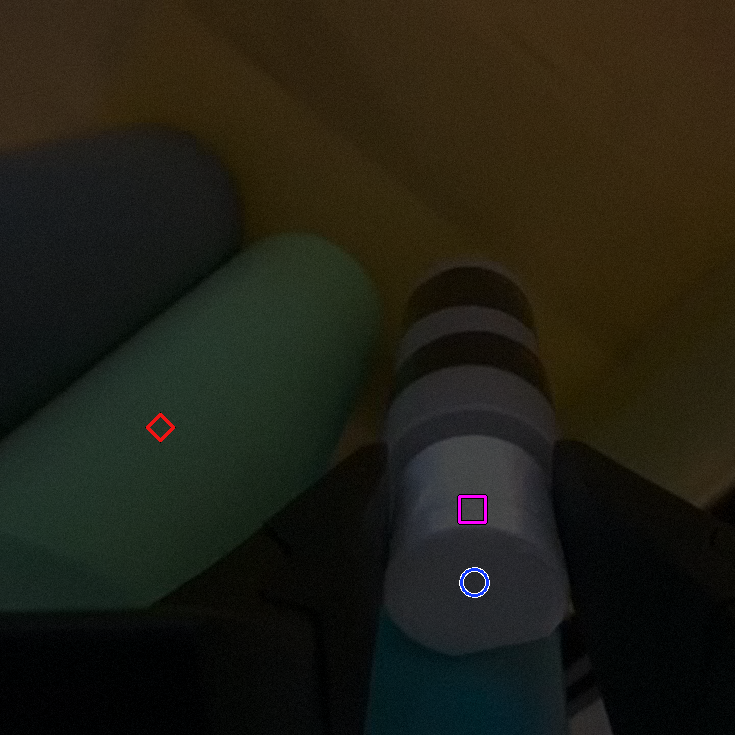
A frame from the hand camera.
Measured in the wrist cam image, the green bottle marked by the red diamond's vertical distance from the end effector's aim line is 11 millimetres up.
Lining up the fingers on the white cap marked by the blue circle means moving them 3 millimetres left and 4 millimetres down.
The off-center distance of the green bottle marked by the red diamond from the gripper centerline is 50 millimetres left.
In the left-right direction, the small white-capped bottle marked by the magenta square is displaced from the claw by 4 millimetres left.
